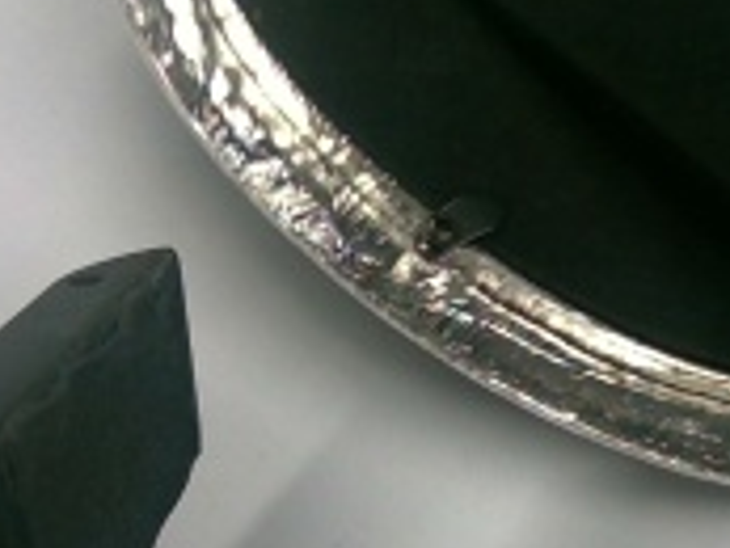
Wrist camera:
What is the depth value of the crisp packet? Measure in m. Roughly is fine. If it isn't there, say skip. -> skip
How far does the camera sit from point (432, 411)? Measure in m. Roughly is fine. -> 0.13
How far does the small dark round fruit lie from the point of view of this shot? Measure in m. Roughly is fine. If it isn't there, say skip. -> skip
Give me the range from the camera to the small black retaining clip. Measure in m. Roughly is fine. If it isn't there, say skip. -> 0.12
